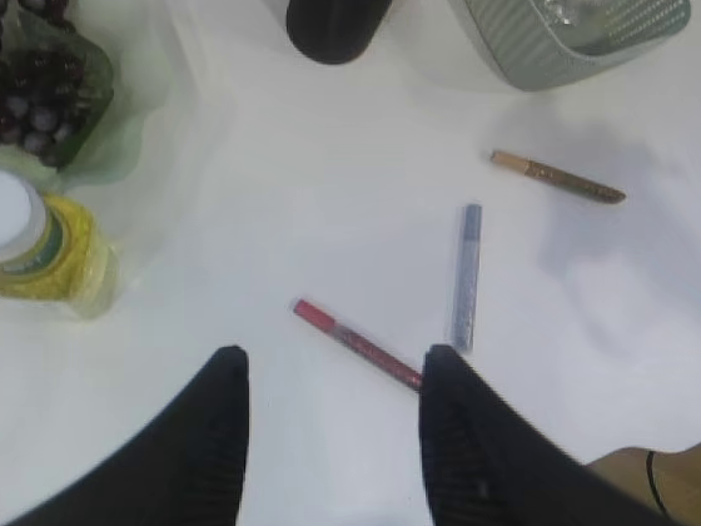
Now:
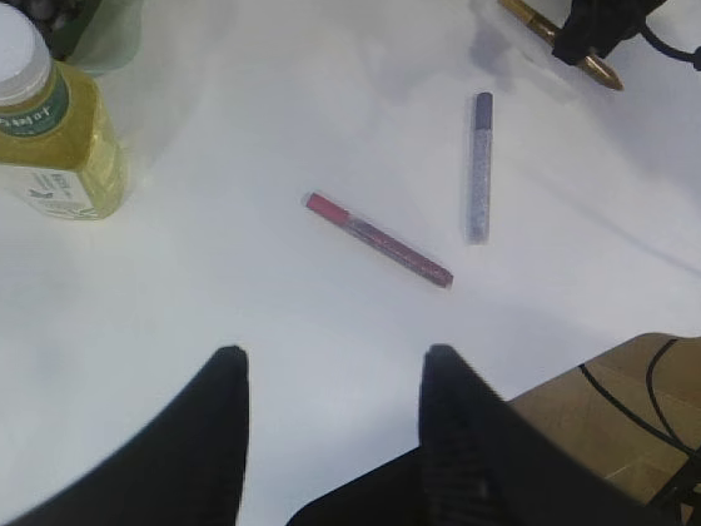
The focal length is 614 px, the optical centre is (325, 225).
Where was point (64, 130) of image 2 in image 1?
[56, 269]
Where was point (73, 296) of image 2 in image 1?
[57, 400]
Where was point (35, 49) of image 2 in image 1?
[32, 213]
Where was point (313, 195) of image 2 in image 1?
[301, 302]
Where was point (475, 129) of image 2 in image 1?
[463, 240]
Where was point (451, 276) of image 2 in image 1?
hidden
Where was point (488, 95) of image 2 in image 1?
[478, 208]
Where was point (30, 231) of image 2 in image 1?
[20, 333]
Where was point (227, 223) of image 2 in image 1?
[214, 328]
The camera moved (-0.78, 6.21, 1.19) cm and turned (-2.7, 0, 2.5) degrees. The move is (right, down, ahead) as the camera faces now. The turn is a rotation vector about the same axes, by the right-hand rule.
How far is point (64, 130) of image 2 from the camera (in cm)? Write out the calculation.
Match in image 1: (56, 269)
Lens distortion: small
With the camera's turn undone = (56, 269) rotated by (2.7, 0, -2.5) degrees = (58, 252)
Disparity in y = 252 − 130 = 122 px
Pixels from centre = 252 − 225 = 27 px
Depth = (focal length × move down − pixels from centre × move ahead) ÷ disparity = (614 × 6.21 − 27 × 1.19) ÷ 122 = (3812.94 − 32.13) ÷ 122 = 3780.81 ÷ 122 = 31.0 cm
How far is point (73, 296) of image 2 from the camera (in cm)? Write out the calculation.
Match in image 1: (57, 400)
Lens distortion: small
With the camera's turn undone = (57, 400) rotated by (2.7, 0, -2.5) degrees = (68, 380)
Disparity in y = 380 − 296 = 84 px
Pixels from centre = 380 − 225 = 155 px
Depth = (focal length × move down − pixels from centre × move ahead) ÷ disparity = (614 × 6.21 − 155 × 1.19) ÷ 84 = (3812.94 − 184.45) ÷ 84 = 3628.49 ÷ 84 = 43.2 cm
